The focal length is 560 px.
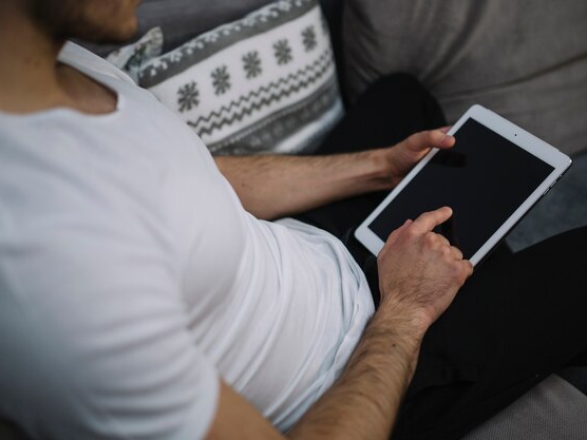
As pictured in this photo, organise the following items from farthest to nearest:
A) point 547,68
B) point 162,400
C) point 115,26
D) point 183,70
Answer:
1. point 547,68
2. point 183,70
3. point 115,26
4. point 162,400

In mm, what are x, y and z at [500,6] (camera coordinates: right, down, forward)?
(420, -432, 1139)

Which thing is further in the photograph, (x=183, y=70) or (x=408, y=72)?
(x=408, y=72)

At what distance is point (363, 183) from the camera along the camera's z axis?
3.30 ft

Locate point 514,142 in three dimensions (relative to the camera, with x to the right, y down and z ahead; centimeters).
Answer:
(35, -12, 88)

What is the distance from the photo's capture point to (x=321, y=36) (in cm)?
114

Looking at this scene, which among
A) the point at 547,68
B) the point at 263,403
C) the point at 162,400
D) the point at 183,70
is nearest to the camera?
the point at 162,400

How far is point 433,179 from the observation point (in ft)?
3.02

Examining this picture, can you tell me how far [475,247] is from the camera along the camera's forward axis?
0.84 m

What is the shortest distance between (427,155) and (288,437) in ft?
1.73

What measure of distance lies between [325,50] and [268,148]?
244 mm

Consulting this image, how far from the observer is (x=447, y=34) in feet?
3.80

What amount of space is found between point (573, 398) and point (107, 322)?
0.71 metres

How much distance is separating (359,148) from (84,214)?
2.34 ft

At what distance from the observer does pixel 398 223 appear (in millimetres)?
915

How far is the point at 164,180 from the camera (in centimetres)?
57

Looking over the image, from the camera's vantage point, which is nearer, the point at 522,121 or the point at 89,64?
the point at 89,64

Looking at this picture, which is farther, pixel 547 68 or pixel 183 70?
pixel 547 68

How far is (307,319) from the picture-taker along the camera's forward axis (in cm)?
74

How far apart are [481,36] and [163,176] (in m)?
0.84

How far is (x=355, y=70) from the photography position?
4.11ft

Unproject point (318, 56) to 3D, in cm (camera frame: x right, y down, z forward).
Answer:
(5, -33, 113)

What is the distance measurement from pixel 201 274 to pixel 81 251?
138 millimetres
